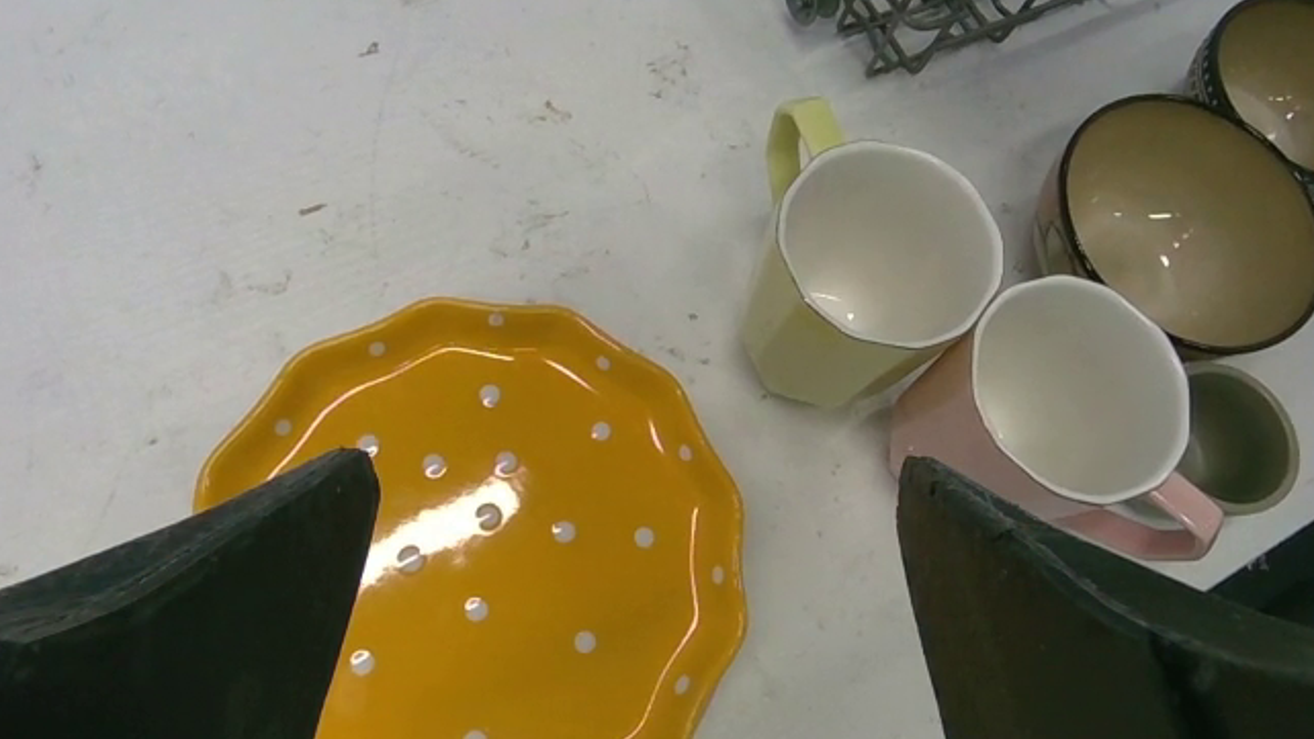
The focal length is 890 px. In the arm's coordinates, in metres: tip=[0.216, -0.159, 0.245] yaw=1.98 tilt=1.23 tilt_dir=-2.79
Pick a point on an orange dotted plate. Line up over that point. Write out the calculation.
Orange dotted plate: at (551, 613)
Where the gripper would land: (578, 586)
Offset right in the image ≈ -0.009 m
Offset up in the image ≈ -0.009 m
Image right, in the arm's axes = (cos(yaw), sin(yaw)) = (cos(1.98), sin(1.98)) = (-0.398, 0.917)
Image up, in the arm's axes = (-sin(yaw), cos(yaw)) = (-0.917, -0.398)
Move = offset right · image right + offset up · image up = -0.009 · (-0.398, 0.917) + (-0.009) · (-0.917, -0.398) = (0.012, -0.005) m
New position = tip + move = (0.216, -0.159) + (0.012, -0.005) = (0.228, -0.164) m
Distance to move = √(0.012² + (-0.005)²) = 0.013 m
Lined up before moving (within 0.02 m)? 0.013 < 0.02, so yes
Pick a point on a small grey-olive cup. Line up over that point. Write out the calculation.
Small grey-olive cup: at (1245, 455)
Where the gripper would land: (578, 586)
Offset right in the image ≈ 0.297 m
Offset up in the image ≈ 0.065 m
Image right, in the arm's axes = (cos(yaw), sin(yaw)) = (cos(1.98), sin(1.98)) = (-0.398, 0.917)
Image up, in the arm's axes = (-sin(yaw), cos(yaw)) = (-0.917, -0.398)
Move = offset right · image right + offset up · image up = 0.297 · (-0.398, 0.917) + 0.065 · (-0.917, -0.398) = (-0.178, 0.246) m
New position = tip + move = (0.216, -0.159) + (-0.178, 0.246) = (0.038, 0.087) m
Distance to move = √((-0.178)² + 0.246²) = 0.304 m
Lined up before moving (within 0.02 m)? 0.304 ≥ 0.02, so no
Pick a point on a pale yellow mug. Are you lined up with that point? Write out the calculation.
Pale yellow mug: at (877, 277)
Where the gripper would land: (578, 586)
Offset right in the image ≈ 0.108 m
Offset up in the image ≈ 0.116 m
Image right, in the arm's axes = (cos(yaw), sin(yaw)) = (cos(1.98), sin(1.98)) = (-0.398, 0.917)
Image up, in the arm's axes = (-sin(yaw), cos(yaw)) = (-0.917, -0.398)
Move = offset right · image right + offset up · image up = 0.108 · (-0.398, 0.917) + 0.116 · (-0.917, -0.398) = (-0.149, 0.053) m
New position = tip + move = (0.216, -0.159) + (-0.149, 0.053) = (0.067, -0.106) m
Distance to move = √((-0.149)² + 0.053²) = 0.158 m
Lined up (within 0.02 m)? 0.158 ≥ 0.02, so no
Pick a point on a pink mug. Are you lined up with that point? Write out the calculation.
Pink mug: at (1046, 408)
Where the gripper would land: (578, 586)
Offset right in the image ≈ 0.176 m
Offset up in the image ≈ 0.067 m
Image right, in the arm's axes = (cos(yaw), sin(yaw)) = (cos(1.98), sin(1.98)) = (-0.398, 0.917)
Image up, in the arm's axes = (-sin(yaw), cos(yaw)) = (-0.917, -0.398)
Move = offset right · image right + offset up · image up = 0.176 · (-0.398, 0.917) + 0.067 · (-0.917, -0.398) = (-0.131, 0.135) m
New position = tip + move = (0.216, -0.159) + (-0.131, 0.135) = (0.085, -0.024) m
Distance to move = √((-0.131)² + 0.135²) = 0.188 m
Lined up (within 0.02 m)? 0.188 ≥ 0.02, so no
